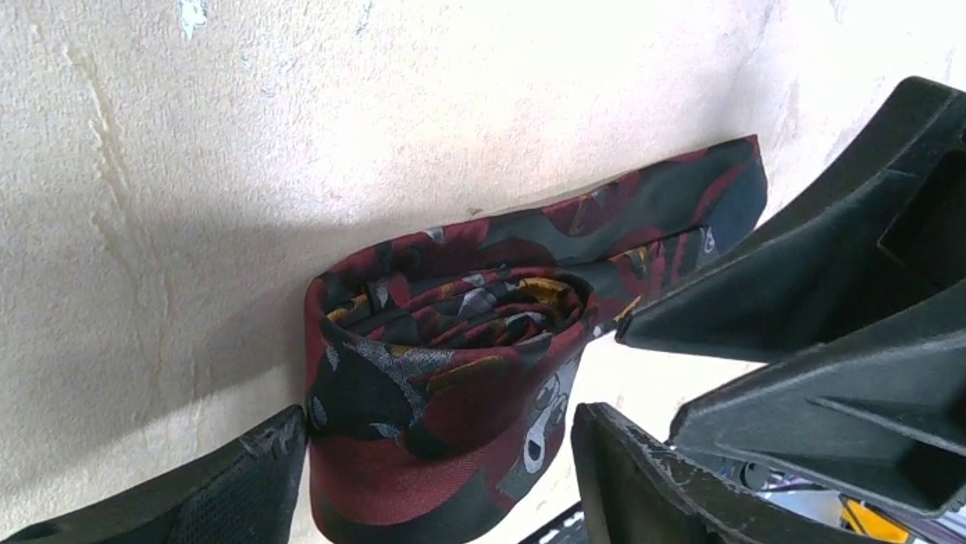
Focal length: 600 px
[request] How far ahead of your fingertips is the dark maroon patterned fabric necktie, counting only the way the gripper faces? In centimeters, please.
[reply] 4.1 cm.
